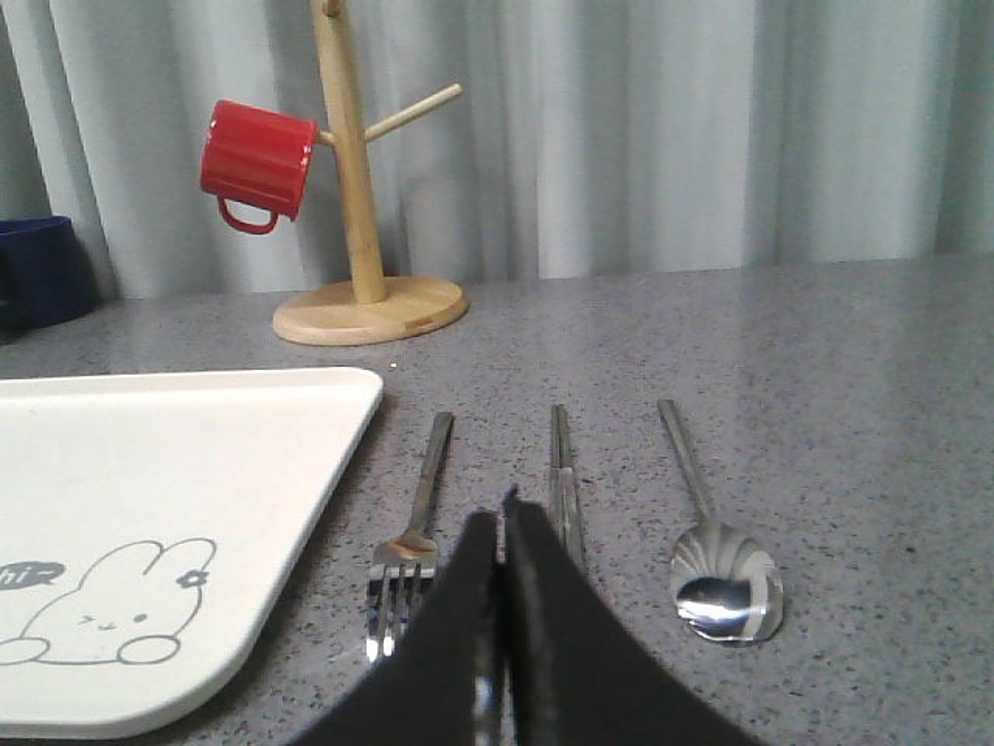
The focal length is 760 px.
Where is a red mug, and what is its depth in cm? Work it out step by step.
Location: (257, 151)
Edge pixels: (201, 158), (304, 182)
Size in the image = sqrt((304 - 201)**2 + (182 - 158)**2) = 106 px
Actual size ~ 6.8 cm
Distance = focal length * actual size / size in the image = 760 * 6.8 / 106 = 48.8 cm
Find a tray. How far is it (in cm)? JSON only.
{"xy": [163, 498], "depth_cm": 35.1}
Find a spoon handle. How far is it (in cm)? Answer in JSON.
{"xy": [668, 407], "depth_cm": 40.5}
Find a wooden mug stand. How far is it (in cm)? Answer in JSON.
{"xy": [370, 310], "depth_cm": 57.5}
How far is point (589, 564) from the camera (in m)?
0.29
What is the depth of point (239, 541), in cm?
31.4
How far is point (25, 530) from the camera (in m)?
0.33
